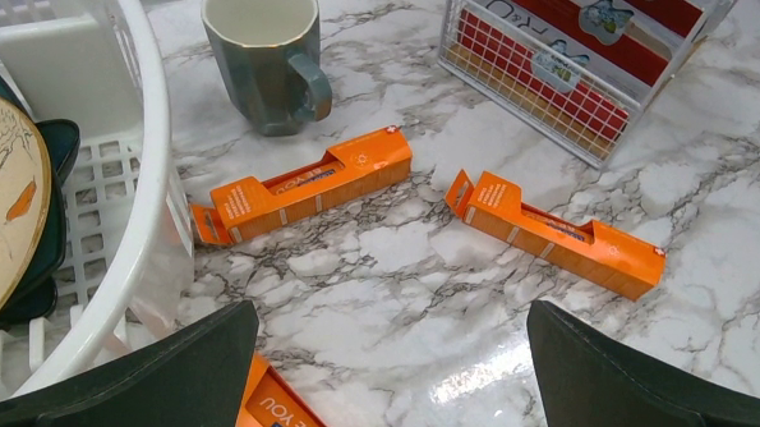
<question>To drag the grey-green ceramic mug away from the centre of the photo, which way should it be pulled, left or right?</question>
<answer>left</answer>
<question>Would swinging the camera left bring the grey-green ceramic mug closer to the middle of the image?</question>
<answer>yes</answer>
